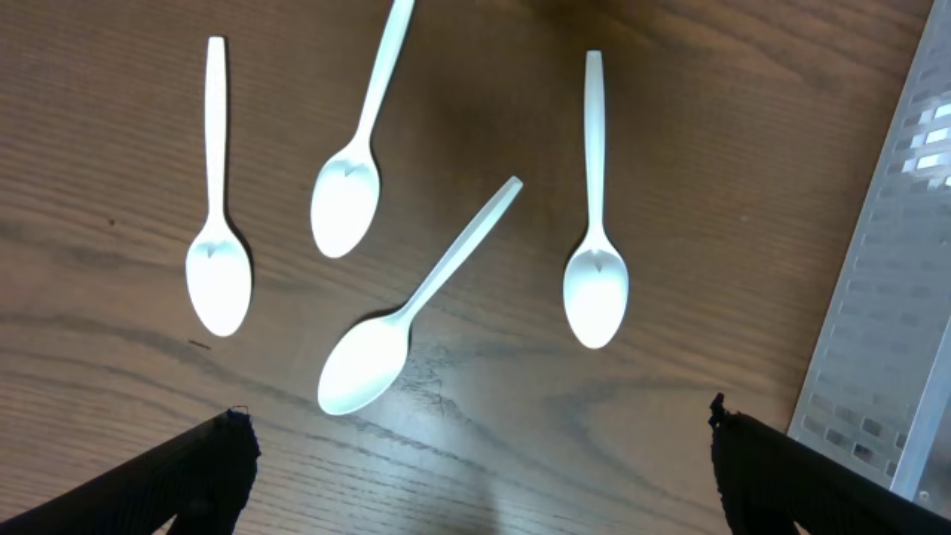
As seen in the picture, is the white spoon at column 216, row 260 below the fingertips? no
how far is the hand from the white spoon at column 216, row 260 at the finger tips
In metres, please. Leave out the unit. 0.236
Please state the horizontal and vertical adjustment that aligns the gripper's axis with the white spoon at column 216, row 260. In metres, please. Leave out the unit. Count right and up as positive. [-0.150, -0.045]
